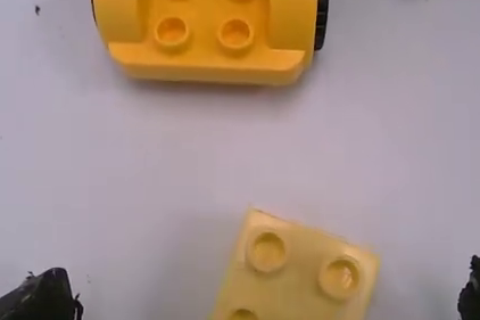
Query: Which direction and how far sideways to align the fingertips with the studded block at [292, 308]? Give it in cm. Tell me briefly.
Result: About 0.6 centimeters right, I think.
